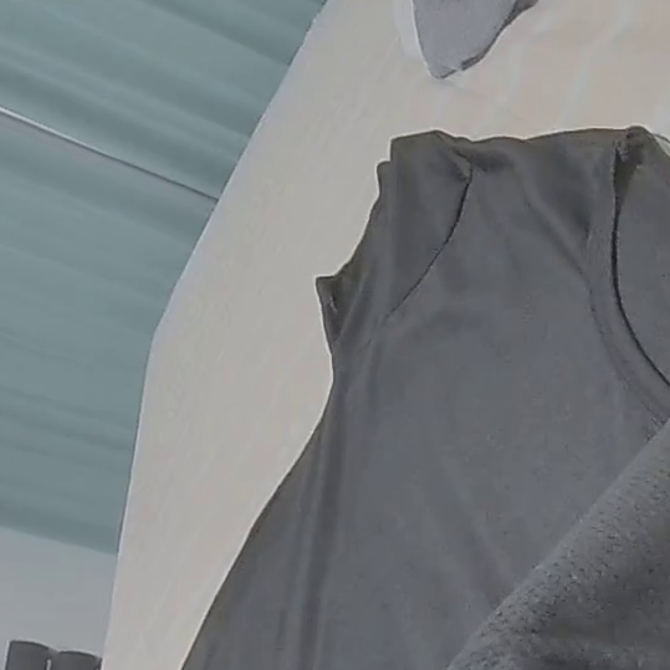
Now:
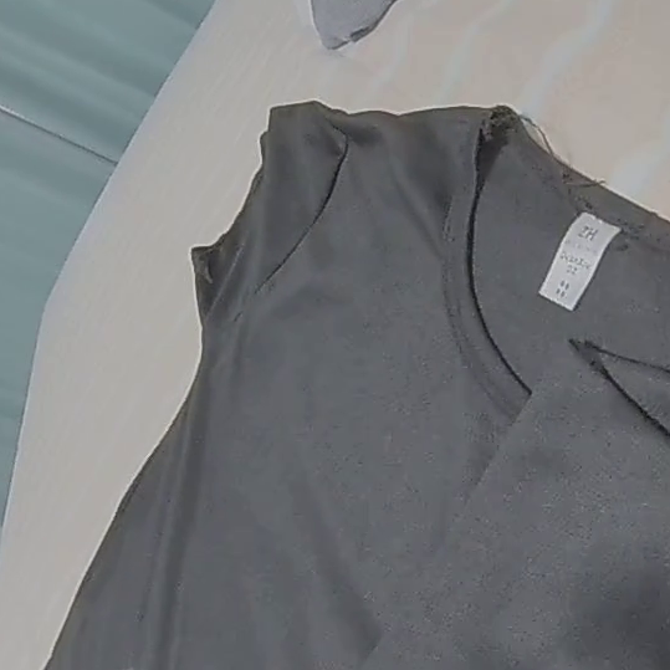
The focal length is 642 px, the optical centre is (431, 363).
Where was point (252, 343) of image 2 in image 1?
[387, 367]
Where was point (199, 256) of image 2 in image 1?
[323, 285]
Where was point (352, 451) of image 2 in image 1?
[504, 469]
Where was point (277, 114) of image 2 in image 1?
[398, 145]
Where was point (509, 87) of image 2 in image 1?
[638, 108]
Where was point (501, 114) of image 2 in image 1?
[635, 135]
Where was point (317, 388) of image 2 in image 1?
[462, 409]
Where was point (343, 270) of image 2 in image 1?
[480, 293]
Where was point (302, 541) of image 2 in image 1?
[455, 558]
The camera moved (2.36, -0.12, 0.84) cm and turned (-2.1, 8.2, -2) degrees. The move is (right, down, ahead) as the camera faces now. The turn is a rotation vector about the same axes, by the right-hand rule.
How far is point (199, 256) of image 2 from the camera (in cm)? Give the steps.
Match in image 1: (323, 285)
Lens distortion: too large to triangulate
Depth ~ 44.5 cm
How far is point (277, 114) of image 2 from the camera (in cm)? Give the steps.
Match in image 1: (398, 145)
Lens distortion: too large to triangulate
Depth ~ 37.7 cm
